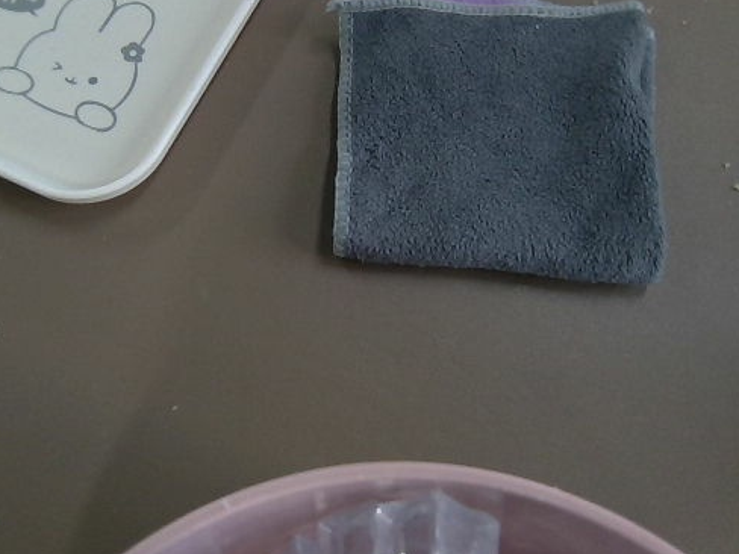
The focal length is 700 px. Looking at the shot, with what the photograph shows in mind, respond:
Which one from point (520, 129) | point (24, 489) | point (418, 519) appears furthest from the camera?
point (520, 129)

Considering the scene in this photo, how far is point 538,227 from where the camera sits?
0.863ft

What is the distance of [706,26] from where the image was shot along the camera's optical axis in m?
0.309

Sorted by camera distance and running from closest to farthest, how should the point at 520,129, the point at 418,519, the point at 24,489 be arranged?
the point at 418,519 → the point at 24,489 → the point at 520,129

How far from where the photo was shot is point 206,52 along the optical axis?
0.963ft

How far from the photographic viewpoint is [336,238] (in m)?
0.258

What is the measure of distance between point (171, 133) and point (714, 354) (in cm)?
22.1

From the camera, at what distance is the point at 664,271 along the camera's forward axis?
0.271 m

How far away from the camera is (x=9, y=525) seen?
23.5 centimetres

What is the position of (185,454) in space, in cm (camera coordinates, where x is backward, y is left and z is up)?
(-24.5, 6.5, -6.3)

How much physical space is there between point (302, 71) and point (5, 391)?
0.172 meters

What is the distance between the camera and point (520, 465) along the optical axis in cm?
24.8

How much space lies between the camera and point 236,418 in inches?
9.82

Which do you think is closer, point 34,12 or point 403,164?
point 403,164

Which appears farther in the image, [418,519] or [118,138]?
[118,138]

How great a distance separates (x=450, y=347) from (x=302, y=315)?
5.6cm

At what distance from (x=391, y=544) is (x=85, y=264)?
170mm

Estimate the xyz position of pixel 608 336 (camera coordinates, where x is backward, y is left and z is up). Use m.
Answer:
(-0.264, -0.088, -0.022)

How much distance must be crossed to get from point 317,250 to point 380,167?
4.1cm

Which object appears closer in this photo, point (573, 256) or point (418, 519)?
point (418, 519)

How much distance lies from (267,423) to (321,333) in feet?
0.124

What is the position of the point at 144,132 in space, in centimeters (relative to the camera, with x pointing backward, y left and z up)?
(-28.0, 9.2, 5.9)

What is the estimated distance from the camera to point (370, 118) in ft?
0.910
